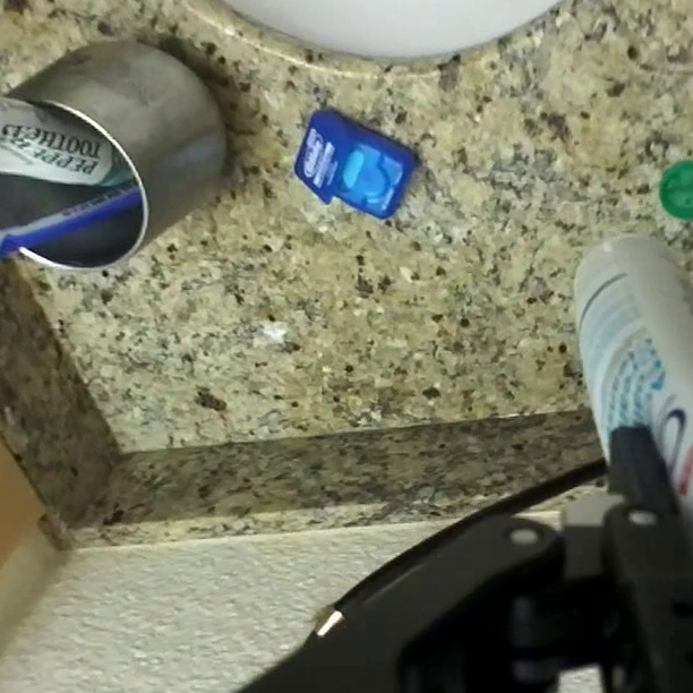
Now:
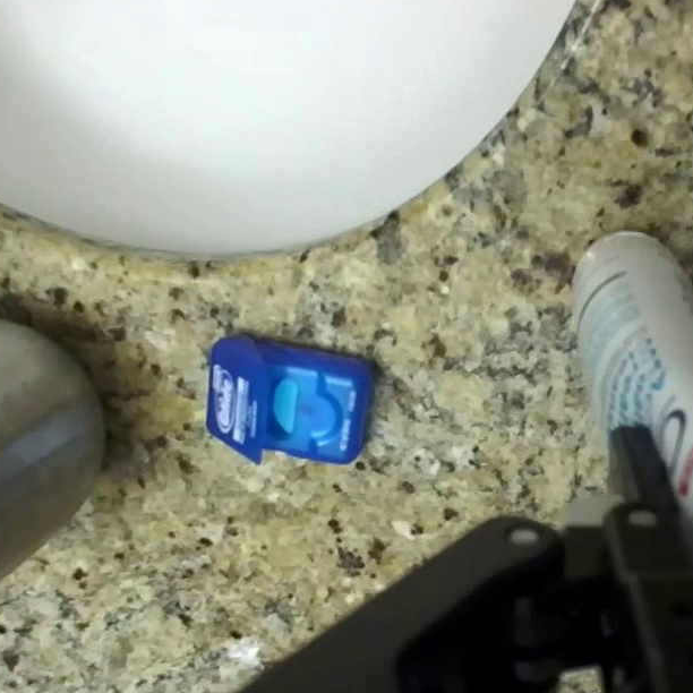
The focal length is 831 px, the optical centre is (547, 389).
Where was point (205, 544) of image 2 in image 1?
[267, 249]
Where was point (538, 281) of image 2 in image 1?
[541, 130]
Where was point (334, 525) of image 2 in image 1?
[360, 259]
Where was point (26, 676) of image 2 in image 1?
[114, 311]
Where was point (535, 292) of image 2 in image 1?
[536, 136]
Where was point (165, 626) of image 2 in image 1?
[223, 300]
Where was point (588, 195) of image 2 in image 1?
[588, 81]
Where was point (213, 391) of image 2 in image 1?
[306, 146]
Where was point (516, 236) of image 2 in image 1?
[535, 95]
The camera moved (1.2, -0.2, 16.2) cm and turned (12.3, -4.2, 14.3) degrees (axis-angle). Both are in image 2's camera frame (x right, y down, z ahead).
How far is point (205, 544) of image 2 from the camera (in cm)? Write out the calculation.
Same point in image 1: (267, 249)
Lens distortion: small
With the camera's turn undone = (267, 249) rotated by (-12.3, 4.2, -14.3) degrees = (331, 492)
Parallax in x = 331 − 205 = 126 px
Pixels from centre = 331 − 547 = -216 px
Depth = (focal length × move right − pixels from centre × move ahead) / parallax = (831 × 1.2 − (-216) × 16.2) / 126 = (997.2 − (-3499.2)) / 126 = 4496.4 / 126 = 35.7 cm
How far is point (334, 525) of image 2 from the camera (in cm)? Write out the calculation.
Same point in image 1: (360, 259)
Lens distortion: small
With the camera's turn undone = (360, 259) rotated by (-12.3, 4.2, -14.3) degrees = (420, 479)
Parallax in x = 420 − 334 = 86 px
Pixels from centre = 420 − 547 = -127 px
Depth = (focal length × move right − pixels from centre × move ahead) / parallax = (831 × 1.2 − (-127) × 16.2) / 86 = (997.2 − (-2057.4)) / 86 = 3054.6 / 86 = 35.5 cm
